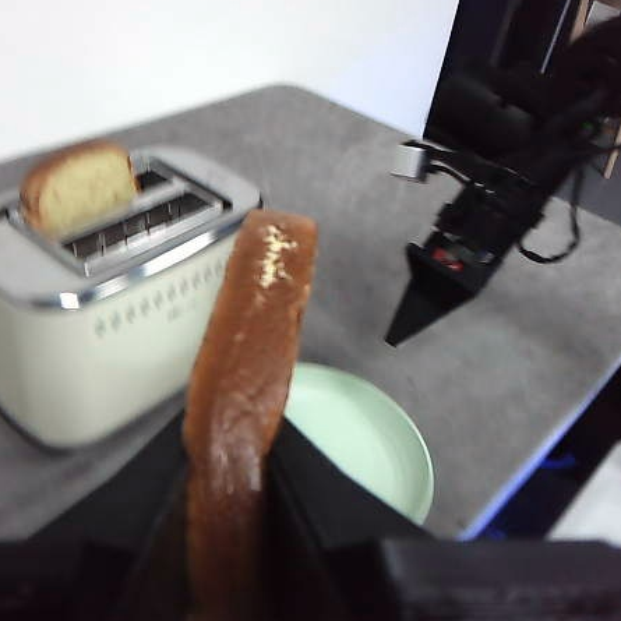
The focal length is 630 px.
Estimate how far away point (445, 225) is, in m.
0.52
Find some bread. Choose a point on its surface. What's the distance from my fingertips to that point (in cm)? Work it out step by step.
Where the fingertips would meet: pixel (233, 443), depth ≈ 12.3 cm
Bread: pixel (244, 402), depth ≈ 10.2 cm
Ahead = object depth − fingertip depth = 10.2 − 12.3 = -2.1 cm
Right of the fingertips ≈ 0.2 cm
Down from the fingertips ≈ -1.2 cm
Total distance = √(ahead² + right² + down²) = √((-2.1)² + 0.2² + (-1.2)²) = 2.4 cm
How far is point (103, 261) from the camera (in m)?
0.46
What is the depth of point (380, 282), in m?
0.77
